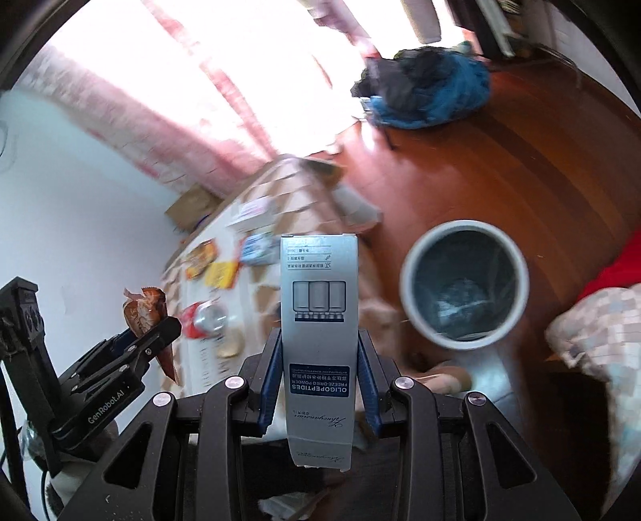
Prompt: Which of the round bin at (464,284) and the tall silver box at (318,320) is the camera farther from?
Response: The round bin.

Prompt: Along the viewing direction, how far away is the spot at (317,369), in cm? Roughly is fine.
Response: About 10 centimetres.

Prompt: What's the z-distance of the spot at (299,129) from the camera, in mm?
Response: About 1029 millimetres.

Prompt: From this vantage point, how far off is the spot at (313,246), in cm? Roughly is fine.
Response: About 10 centimetres.

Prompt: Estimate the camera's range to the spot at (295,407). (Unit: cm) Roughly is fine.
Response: About 10 centimetres.

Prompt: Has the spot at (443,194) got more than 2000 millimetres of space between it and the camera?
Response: No.

